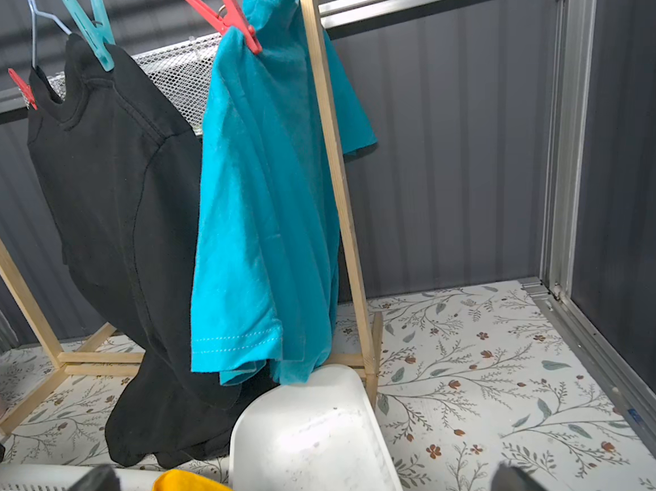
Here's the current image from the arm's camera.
1. If the gripper needs to retreat from the teal clothespin located at (97, 34), does it go right or left from the camera's viewpoint?
right
2. Would turning the camera right swing it away from or toward the teal clothespin located at (97, 34)?
away from
